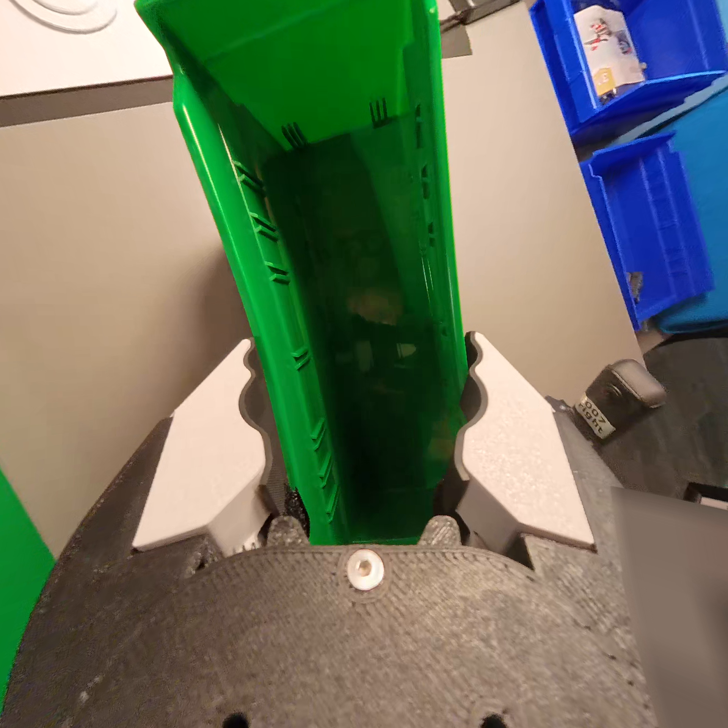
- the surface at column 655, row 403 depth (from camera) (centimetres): 22.9
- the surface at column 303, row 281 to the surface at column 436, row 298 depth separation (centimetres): 3.2
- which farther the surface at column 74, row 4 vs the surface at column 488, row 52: surface at column 488, row 52
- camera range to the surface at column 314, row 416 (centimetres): 17.5
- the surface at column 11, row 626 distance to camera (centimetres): 22.0
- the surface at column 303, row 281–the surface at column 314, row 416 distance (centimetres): 8.3
